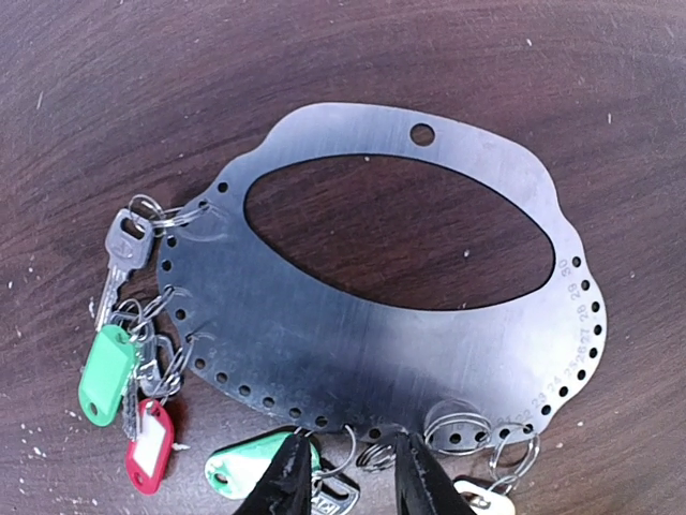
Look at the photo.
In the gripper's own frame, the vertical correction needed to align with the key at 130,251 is 38 mm up.
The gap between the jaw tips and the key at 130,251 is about 109 mm.
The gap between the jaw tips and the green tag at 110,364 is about 101 mm.
